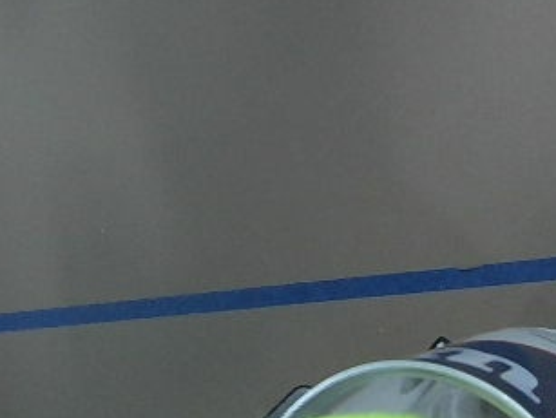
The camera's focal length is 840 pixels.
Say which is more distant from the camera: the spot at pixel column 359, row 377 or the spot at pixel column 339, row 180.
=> The spot at pixel column 339, row 180.
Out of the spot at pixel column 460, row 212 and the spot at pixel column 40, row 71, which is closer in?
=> The spot at pixel column 460, row 212.
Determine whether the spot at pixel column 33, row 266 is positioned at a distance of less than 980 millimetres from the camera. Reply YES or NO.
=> YES.
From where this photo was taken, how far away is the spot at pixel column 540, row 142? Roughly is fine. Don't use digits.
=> Three hundred seventy-six millimetres.
